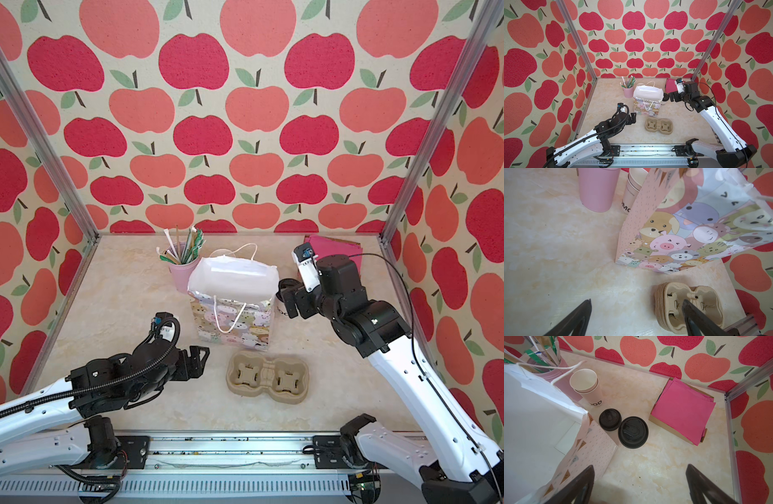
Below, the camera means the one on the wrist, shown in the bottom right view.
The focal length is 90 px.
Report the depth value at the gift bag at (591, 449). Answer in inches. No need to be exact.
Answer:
Looks like 7 inches.
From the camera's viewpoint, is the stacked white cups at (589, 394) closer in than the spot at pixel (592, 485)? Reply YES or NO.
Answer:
NO
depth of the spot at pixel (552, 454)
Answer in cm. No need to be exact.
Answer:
Looks like 34 centimeters.
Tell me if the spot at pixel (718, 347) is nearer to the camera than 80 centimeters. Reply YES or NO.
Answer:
YES
